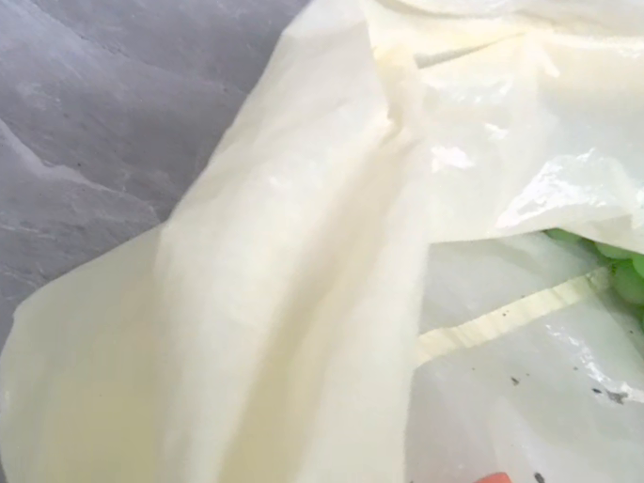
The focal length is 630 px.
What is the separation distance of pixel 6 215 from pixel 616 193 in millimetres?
178

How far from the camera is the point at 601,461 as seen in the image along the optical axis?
0.768 feet

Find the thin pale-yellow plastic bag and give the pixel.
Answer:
[248,403]

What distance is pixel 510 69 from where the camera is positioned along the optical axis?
15.6 cm

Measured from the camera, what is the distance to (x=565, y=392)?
240 millimetres

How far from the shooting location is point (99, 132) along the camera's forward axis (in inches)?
8.19

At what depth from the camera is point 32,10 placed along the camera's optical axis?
22.1 cm

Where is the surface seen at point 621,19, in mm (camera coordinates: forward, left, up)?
(156, -66, 46)

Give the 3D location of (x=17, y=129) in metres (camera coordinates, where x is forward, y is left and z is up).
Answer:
(0.196, 0.100, 0.034)

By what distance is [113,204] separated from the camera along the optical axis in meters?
0.197

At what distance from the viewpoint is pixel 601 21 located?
0.155 meters

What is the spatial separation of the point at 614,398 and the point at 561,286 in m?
0.043

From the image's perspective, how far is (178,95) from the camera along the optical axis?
0.229m

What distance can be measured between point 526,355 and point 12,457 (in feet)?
0.579
